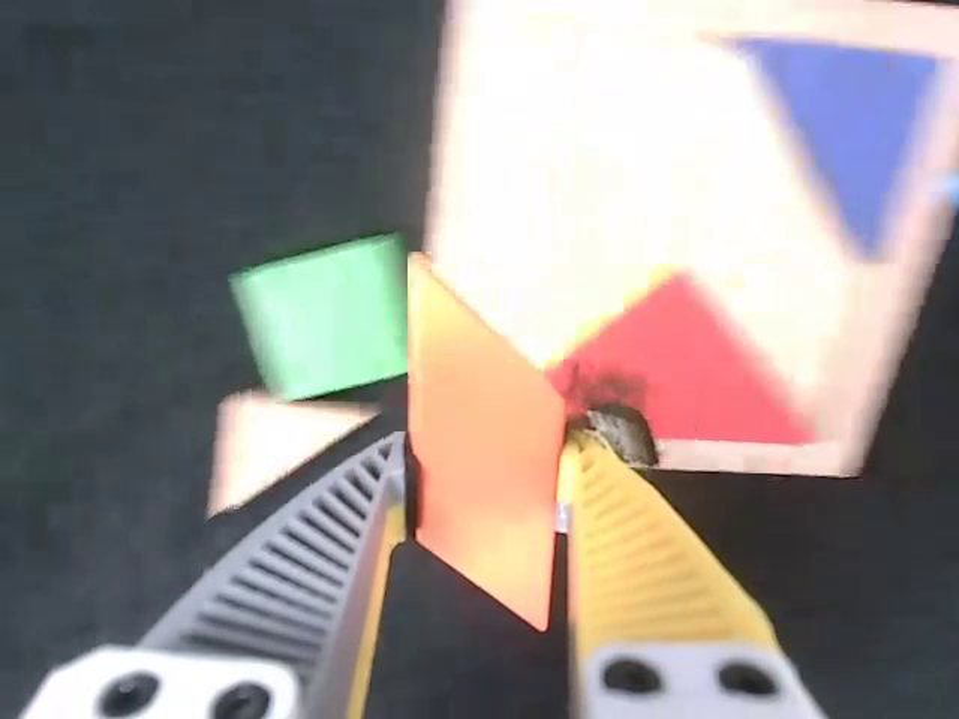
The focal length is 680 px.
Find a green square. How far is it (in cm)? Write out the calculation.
Location: (322, 315)
Endpoints: (313, 251), (347, 386)
Size in pixels = √((347 − 313)² + (386 − 251)²) = 139 px
Actual size ≈ 3.5 cm
Depth = focal length × actual size ÷ size in pixels = 680 × 3.5 ÷ 139 = 17.1 cm
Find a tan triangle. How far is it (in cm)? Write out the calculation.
Location: (271, 441)
Endpoints: (246, 392), (296, 466)
Size in pixels = √((296 − 246)² + (466 − 392)²) = 89 px
Actual size ≈ 2.4 cm
Depth = focal length × actual size ÷ size in pixels = 680 × 2.4 ÷ 89 = 18.3 cm
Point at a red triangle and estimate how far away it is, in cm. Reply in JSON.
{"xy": [693, 364], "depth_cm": 18.0}
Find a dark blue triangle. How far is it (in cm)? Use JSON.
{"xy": [854, 122], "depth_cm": 15.9}
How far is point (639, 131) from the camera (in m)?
0.16
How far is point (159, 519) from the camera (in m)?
0.20
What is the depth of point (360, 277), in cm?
16.6
